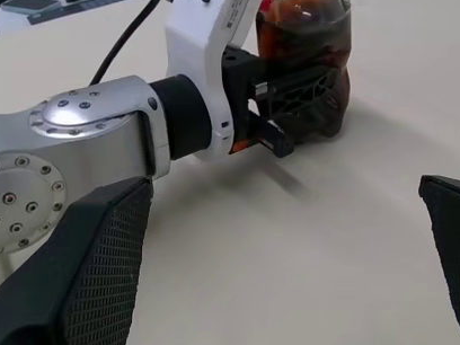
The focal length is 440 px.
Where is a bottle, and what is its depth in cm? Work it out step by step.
Position in the image: (303, 17)
Opposite edges: (257, 30), (350, 27)
Span in pixels = √((350 - 257)² + (30 - 27)²) = 93 px
True span ≈ 6.1 cm
Depth = focal length · true span / span in pixels = 440 · 6.1 / 93 = 28.9 cm
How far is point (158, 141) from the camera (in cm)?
23.4
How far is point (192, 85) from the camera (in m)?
0.250
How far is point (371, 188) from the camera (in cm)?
28.8
